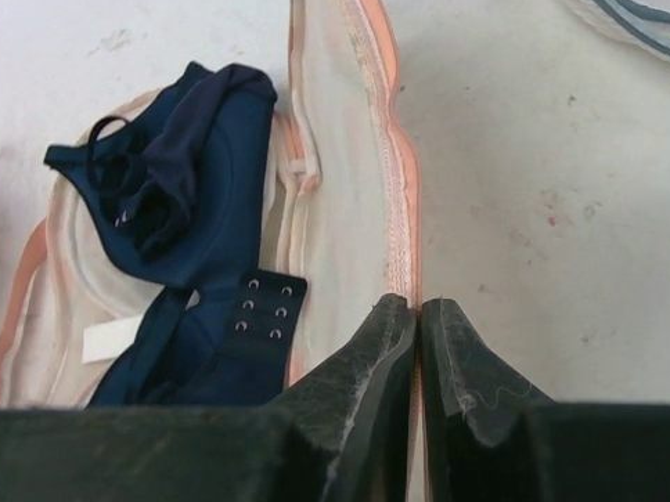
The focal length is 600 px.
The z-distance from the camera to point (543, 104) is 13 in.
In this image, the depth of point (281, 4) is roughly 17 in.
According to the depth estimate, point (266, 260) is 15 in from the camera.
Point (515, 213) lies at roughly 13 in from the camera.
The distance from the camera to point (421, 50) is 15 in.
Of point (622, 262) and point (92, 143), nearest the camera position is point (622, 262).
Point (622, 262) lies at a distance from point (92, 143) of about 13 in.
